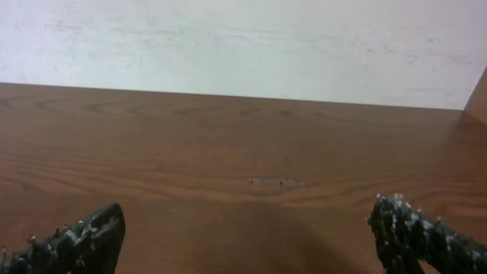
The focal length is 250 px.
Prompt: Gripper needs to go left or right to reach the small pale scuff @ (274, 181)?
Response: right

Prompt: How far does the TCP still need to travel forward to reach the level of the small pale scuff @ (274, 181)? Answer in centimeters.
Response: 23.0 centimetres

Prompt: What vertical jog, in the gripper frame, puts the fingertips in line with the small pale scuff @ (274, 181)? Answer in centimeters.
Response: down by 14.0 centimetres

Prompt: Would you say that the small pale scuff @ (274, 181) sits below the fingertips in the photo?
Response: no

